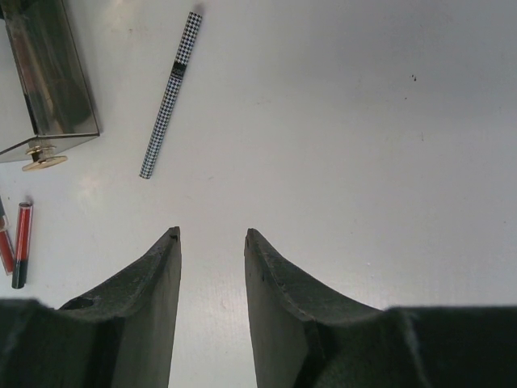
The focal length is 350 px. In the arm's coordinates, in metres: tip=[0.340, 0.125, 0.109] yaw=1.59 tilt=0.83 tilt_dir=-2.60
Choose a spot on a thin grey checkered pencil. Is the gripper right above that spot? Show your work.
Thin grey checkered pencil: pixel (192, 24)
Spot straight below the gripper: (285, 192)
Gap right in the picture ≈ -0.071 m
Gap up in the picture ≈ 0.115 m
Picture right, in the arm's axes = (cos(yaw), sin(yaw)) = (cos(1.59), sin(1.59)) = (-0.019, 1.000)
Picture up, in the arm's axes = (-sin(yaw), cos(yaw)) = (-1.000, -0.019)
Move = gap right × picture right + gap up × picture up = -0.071 × (-0.019, 1.000) + 0.115 × (-1.000, -0.019) = (-0.114, -0.073) m
Target = tip + move = (0.340, 0.125) + (-0.114, -0.073) = (0.226, 0.052) m
Length of the move = √((-0.114)² + (-0.073)²) = 0.135 m
Lined up (within 0.02 m)? 0.135 ≥ 0.02, so no
